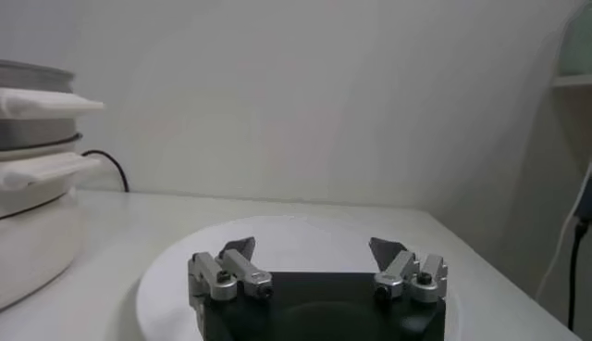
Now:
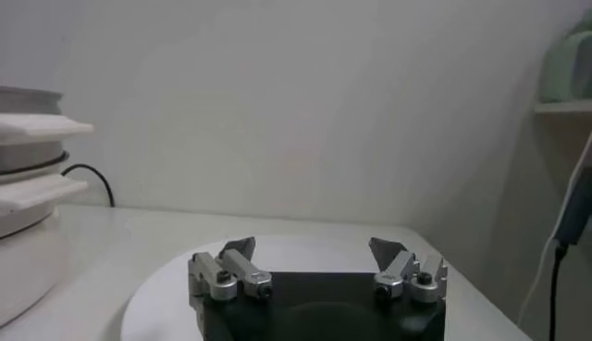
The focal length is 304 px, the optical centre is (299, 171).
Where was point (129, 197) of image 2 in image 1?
[141, 182]
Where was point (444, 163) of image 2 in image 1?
[457, 142]
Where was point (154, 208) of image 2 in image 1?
[166, 192]
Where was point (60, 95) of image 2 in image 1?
[72, 75]
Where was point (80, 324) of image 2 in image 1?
[99, 297]
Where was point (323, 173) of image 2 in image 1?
[333, 155]
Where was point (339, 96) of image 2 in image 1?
[348, 76]
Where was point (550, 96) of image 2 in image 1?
[571, 69]
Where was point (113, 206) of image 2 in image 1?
[127, 191]
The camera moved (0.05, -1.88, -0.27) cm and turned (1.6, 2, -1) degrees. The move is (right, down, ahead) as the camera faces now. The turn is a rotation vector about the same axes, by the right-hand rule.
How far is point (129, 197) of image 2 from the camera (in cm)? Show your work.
Match in image 1: (141, 182)
Lens distortion: small
Without the rotation = (141, 182) rotated by (-1.6, -2, 1) degrees = (127, 188)
Disparity in y = 188 − 197 = -9 px, too small to triangulate
Depth ≈ 62.1 cm
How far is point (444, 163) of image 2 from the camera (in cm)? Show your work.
Match in image 1: (457, 142)
Lens distortion: small
Without the rotation = (457, 142) rotated by (-1.6, -2, 1) degrees = (444, 154)
Disparity in y = 154 − 163 = -9 px, too small to triangulate
Depth ≈ 62.9 cm
